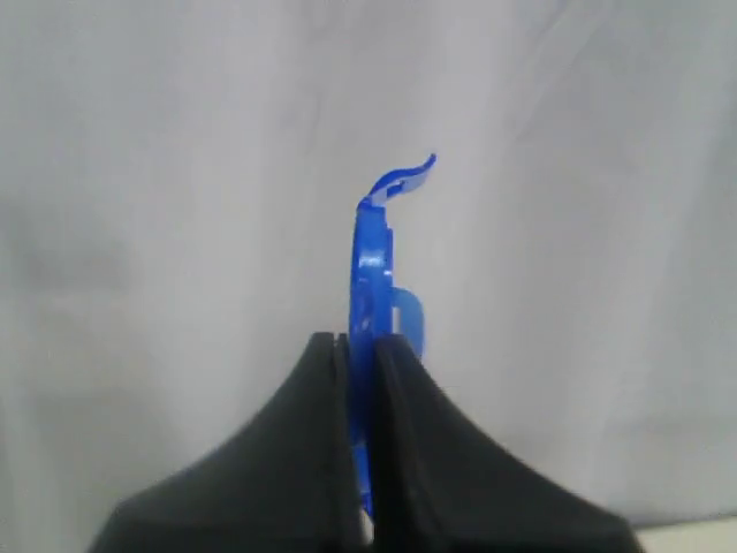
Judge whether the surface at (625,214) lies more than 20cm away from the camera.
yes
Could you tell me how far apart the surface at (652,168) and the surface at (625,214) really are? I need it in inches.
1.5
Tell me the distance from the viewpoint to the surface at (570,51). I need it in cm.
38.5
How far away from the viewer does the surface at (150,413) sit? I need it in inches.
16.7
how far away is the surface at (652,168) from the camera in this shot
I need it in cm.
43.8
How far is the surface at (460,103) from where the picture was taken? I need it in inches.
15.1
